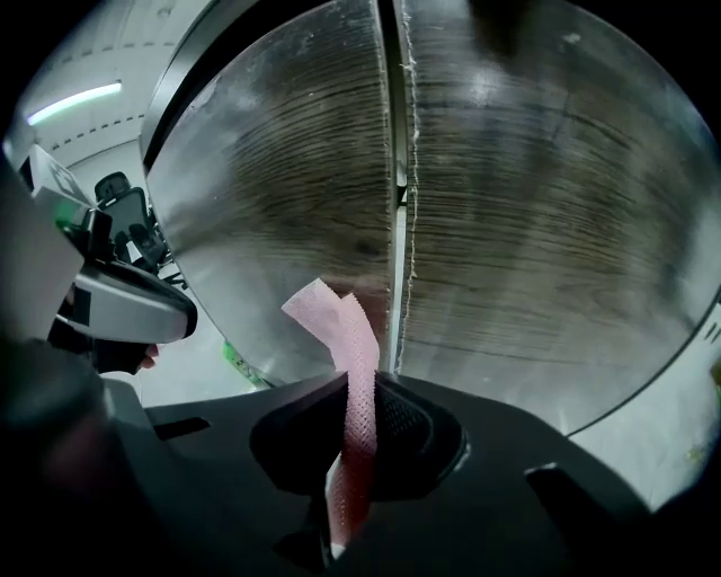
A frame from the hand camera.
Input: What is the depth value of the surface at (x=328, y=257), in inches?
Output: Roughly 3.8in.
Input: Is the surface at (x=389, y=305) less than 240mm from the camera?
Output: Yes
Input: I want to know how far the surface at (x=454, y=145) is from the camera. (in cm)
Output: The surface at (x=454, y=145) sits about 4.8cm away.
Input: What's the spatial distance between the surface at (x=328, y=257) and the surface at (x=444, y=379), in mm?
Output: Estimated: 144mm.
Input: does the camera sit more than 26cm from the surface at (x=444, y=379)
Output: No
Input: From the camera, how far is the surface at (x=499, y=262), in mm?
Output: Close to 65mm.
